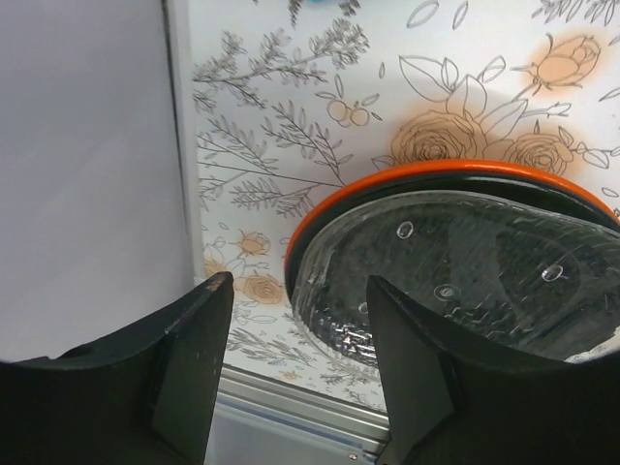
- distance from camera to pixel x=598, y=34: 0.131 meters
- pixel x=407, y=122–pixel x=292, y=414 distance: 0.292 meters
- pixel x=543, y=293-pixel x=292, y=414 closer to camera: pixel x=543, y=293
- pixel x=191, y=372 camera depth: 0.097 meters
- pixel x=151, y=18 z-depth: 0.174 meters
- 3D dist pixel x=300, y=256 to pixel x=151, y=18: 0.130 meters
- d(pixel x=543, y=293, pixel x=191, y=372): 0.149 meters
- pixel x=300, y=256 depth value: 0.170 meters
